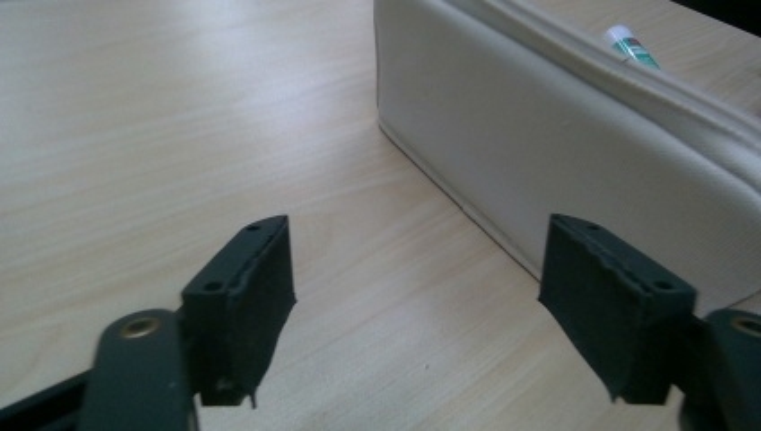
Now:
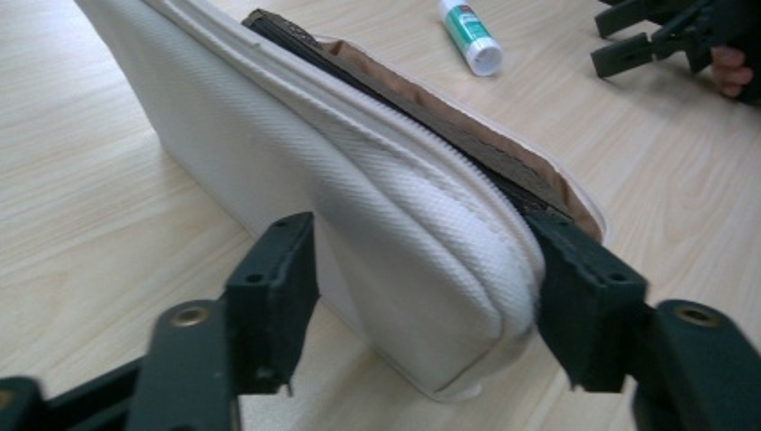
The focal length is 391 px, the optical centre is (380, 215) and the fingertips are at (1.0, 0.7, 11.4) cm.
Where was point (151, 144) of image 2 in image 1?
[371, 130]
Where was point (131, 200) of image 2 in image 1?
[365, 170]
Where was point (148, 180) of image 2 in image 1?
[376, 156]
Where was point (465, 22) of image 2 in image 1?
[635, 54]
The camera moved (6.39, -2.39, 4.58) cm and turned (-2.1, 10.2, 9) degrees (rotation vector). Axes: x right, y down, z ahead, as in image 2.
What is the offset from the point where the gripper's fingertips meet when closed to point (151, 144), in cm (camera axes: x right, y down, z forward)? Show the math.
In image 1: (371, 130)
Lens distortion: small
Without the rotation = (371, 130) rotated by (2.1, -10.2, -9) degrees = (285, 121)
Shift in x = 285 - 151 = 134 px
Pixels from centre = 285 - 380 = -95 px
Depth = (focal length * move right - pixels from centre * move ahead) / shift = (391 * 6.39 - (-95) * 4.58) / 134 = (2498.49 - (-435.1)) / 134 = 2933.59 / 134 = 21.9 cm
Right of the camera ~ -13.0 cm
Down from the camera ~ -4.0 cm
From the fingertips = (right, down, depth) - fingertips = (-13.0, -4.0, 21.9) - (1.0, 0.7, 11.4) = (-14.0, -4.7, 10.5) cm
Would closing now pinch that exact spot? no
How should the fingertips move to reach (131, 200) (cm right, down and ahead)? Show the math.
In image 1: (365, 170)
Lens distortion: small
Without the rotation = (365, 170) rotated by (2.1, -10.2, -9) degrees = (286, 163)
Shift in x = 286 - 131 = 155 px
Pixels from centre = 286 - 380 = -94 px
Depth = (focal length * move right - pixels from centre * move ahead) / shift = (391 * 6.39 - (-94) * 4.58) / 155 = (2498.49 - (-430.52)) / 155 = 2929.01 / 155 = 18.9 cm
Right of the camera ~ -12.2 cm
Down from the camera ~ -0.8 cm
From the fingertips = (right, down, depth) - fingertips = (-12.2, -0.8, 18.9) - (1.0, 0.7, 11.4) = (-13.2, -1.5, 7.5) cm
Would closing now pinch that exact spot? no
